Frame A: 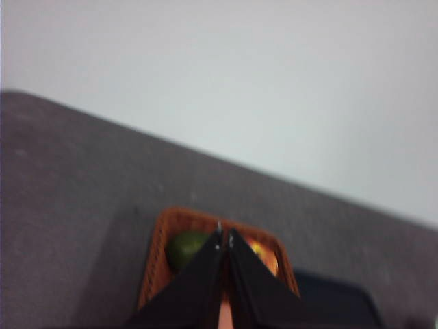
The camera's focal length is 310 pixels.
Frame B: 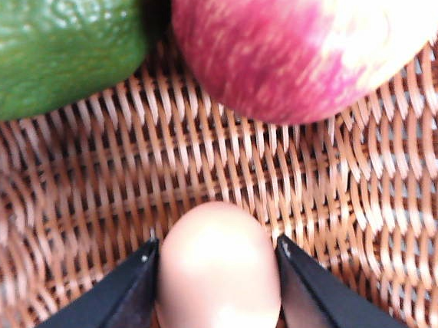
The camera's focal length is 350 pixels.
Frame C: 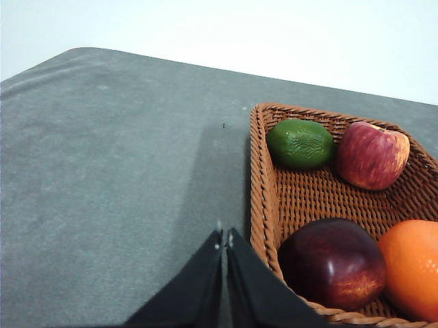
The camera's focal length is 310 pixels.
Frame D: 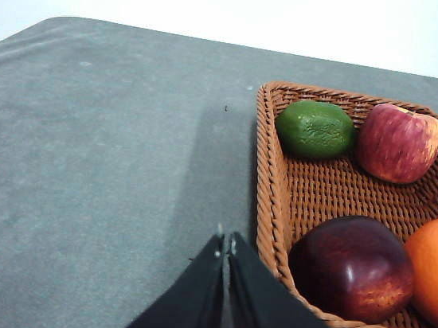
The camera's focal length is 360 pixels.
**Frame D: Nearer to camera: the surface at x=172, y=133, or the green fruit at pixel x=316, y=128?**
the green fruit at pixel x=316, y=128

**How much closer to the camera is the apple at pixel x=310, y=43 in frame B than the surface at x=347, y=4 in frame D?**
58.1 centimetres

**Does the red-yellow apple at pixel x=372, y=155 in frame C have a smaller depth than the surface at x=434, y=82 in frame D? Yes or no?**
yes

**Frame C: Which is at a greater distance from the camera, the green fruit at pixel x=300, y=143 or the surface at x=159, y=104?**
the surface at x=159, y=104

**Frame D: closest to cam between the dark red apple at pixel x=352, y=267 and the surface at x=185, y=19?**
the dark red apple at pixel x=352, y=267

